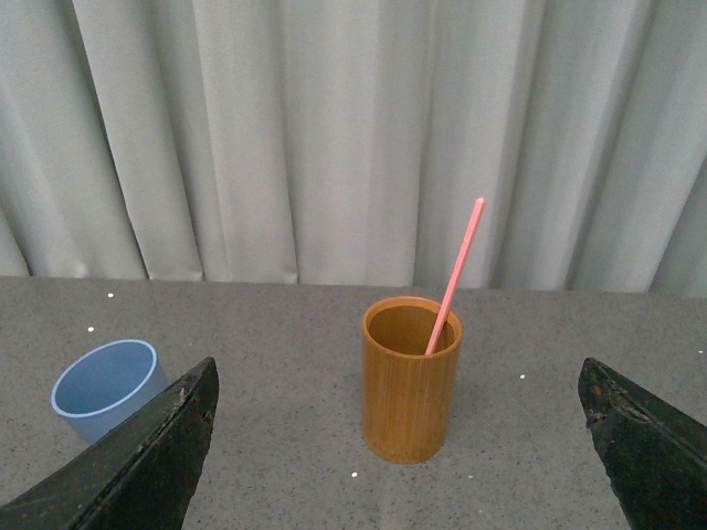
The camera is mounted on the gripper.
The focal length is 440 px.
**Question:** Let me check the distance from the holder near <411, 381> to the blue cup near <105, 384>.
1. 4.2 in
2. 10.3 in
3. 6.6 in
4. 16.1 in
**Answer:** 2

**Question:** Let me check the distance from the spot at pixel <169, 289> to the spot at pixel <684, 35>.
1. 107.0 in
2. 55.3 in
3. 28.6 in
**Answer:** 3

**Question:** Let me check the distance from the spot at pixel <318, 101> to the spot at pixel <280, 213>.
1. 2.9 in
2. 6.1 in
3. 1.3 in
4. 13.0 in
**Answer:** 2

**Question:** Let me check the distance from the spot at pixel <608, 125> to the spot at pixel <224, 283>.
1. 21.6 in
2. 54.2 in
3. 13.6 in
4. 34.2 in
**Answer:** 1

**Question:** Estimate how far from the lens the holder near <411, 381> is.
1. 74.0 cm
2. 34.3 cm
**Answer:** 2

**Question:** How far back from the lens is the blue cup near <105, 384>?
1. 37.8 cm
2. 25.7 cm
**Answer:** 1

